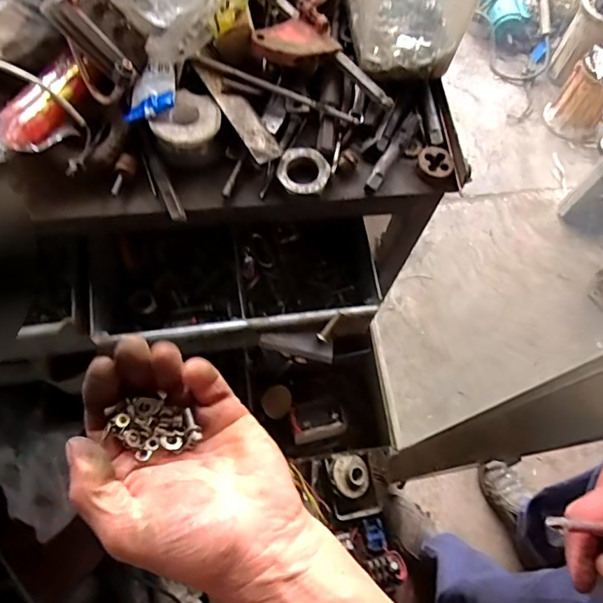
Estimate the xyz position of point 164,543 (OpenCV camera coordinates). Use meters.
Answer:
(-0.065, 0.115, 0.228)

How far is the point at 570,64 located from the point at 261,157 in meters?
1.69

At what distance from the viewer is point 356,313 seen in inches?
15.12

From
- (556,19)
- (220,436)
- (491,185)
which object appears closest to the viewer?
(220,436)

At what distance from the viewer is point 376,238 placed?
500mm

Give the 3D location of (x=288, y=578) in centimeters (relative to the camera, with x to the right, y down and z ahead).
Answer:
(-0.6, 13.8, 24.0)

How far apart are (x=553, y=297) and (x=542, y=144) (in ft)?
1.79

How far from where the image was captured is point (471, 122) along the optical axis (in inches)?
60.43

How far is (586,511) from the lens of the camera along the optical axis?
0.30 metres

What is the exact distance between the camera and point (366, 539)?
1114mm

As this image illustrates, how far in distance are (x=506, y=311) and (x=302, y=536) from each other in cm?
125.3

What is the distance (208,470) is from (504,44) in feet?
6.23

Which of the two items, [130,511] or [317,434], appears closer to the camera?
[130,511]

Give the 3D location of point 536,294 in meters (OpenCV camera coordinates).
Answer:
(0.672, -0.021, 1.378)

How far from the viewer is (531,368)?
4.233ft

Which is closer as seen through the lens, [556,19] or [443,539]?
[443,539]

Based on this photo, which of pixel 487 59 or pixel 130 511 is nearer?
pixel 130 511

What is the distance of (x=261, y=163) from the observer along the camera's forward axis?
361mm

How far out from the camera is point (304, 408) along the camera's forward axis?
0.55 meters

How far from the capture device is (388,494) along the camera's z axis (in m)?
1.17

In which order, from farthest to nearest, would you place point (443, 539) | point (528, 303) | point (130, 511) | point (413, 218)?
point (528, 303), point (443, 539), point (413, 218), point (130, 511)

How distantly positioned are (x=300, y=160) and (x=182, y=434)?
22.2 centimetres

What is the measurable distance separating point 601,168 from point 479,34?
746mm
